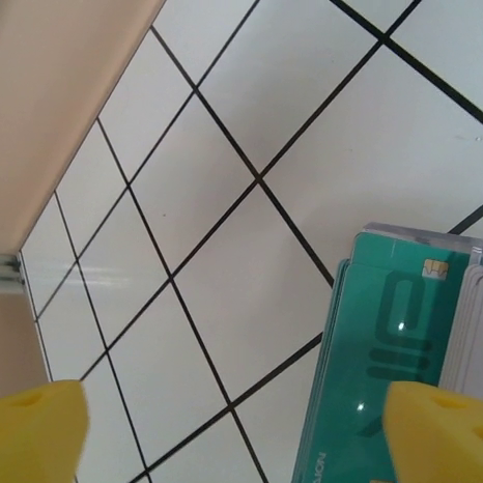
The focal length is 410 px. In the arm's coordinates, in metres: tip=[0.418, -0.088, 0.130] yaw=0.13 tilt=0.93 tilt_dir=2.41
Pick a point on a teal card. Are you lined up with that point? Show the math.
Teal card: at (386, 330)
Where the gripper would land if lowered straight down: (342, 379)
Offset right in the picture: about 0.014 m
Offset up in the picture: about 0.016 m
Picture right, in the arm's axes = (cos(yaw), sin(yaw)) = (cos(0.13), sin(0.13)) = (0.992, 0.130)
Picture up, in the arm's axes = (-sin(yaw), cos(yaw)) = (-0.130, 0.992)
Move = offset right * picture right + offset up * picture up = 0.014 * (0.992, 0.130) + 0.016 * (-0.130, 0.992) = (0.012, 0.018) m
Goal = tip + move = (0.418, -0.088) + (0.012, 0.018) = (0.430, -0.070) m
Length of the move = sqrt(0.012^2 + 0.018^2) = 0.022 m
Lined up (within 0.02 m)? 0.022 >= 0.02, so no
